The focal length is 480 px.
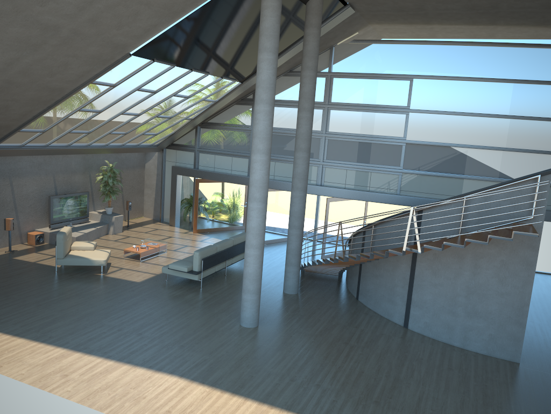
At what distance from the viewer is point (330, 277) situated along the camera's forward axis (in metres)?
13.3

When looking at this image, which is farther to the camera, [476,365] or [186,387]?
[476,365]

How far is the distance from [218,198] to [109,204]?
3.82 metres

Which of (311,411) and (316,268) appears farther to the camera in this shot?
(316,268)

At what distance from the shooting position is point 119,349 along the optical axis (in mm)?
8274

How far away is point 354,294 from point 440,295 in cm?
269

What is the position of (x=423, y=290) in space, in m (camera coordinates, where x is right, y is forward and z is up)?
(3.02, 9.77, -1.70)

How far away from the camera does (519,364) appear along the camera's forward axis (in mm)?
8836

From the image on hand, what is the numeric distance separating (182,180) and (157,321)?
10901mm

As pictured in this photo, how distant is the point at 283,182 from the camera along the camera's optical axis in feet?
50.6

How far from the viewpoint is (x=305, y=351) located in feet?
28.6

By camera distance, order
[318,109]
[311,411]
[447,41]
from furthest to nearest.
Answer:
[318,109], [447,41], [311,411]

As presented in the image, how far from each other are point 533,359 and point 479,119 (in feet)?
22.9

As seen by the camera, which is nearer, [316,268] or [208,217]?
[316,268]

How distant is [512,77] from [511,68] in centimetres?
26

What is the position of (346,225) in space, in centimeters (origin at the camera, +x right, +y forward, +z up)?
(233, 1562, -61)

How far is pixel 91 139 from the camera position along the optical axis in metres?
14.2

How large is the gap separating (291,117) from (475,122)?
548 cm

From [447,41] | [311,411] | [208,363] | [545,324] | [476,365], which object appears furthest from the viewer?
[447,41]

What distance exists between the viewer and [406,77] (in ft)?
45.4

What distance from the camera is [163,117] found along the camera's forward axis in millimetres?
14622

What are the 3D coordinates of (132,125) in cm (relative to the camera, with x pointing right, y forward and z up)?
(-430, 1430, 244)

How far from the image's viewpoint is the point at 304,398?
23.6 feet
